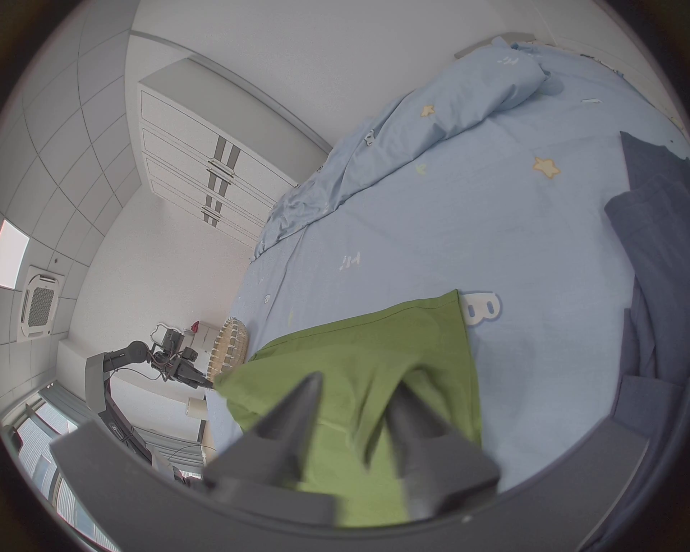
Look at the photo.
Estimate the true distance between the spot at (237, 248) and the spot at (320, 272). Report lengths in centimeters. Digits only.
278.3
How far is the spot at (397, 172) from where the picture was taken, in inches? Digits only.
15.0
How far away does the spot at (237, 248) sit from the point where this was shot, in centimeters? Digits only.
264.6
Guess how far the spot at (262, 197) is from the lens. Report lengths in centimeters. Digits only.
142.2
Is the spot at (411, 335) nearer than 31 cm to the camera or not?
yes
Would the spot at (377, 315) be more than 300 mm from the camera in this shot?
no
